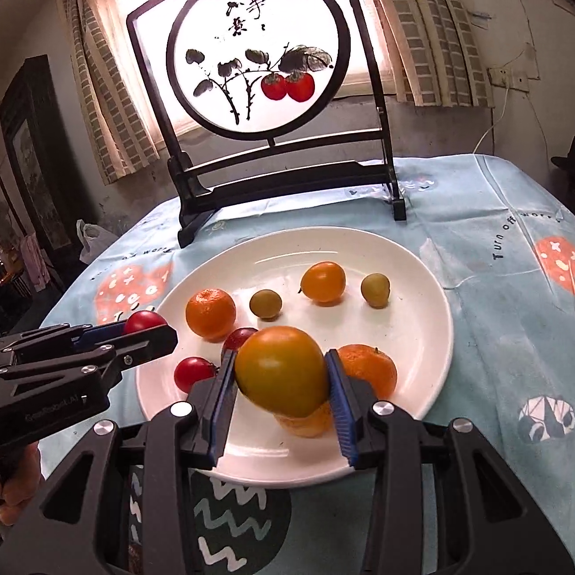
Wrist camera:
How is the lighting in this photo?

Bright light comes from the window at the back, while the left side of the room is quite dark.

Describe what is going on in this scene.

A black gripper with blue pads is holding a round orange-green fruit, possibly a tomato, over a white plate with small round fruits in red, orange and green. The plate sits on a light blue patterned tablecloth, and a second gripper at the left holds a small red fruit. Behind the plate stands a dark-framed round decorative screen, in front of a window with patterned curtains.

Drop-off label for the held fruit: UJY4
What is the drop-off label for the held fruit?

The drop-off label is UJY4.

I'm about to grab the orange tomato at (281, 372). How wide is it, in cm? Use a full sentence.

Width-wise, the orange tomato at (281, 372) comes in at 3.8 centimetres.

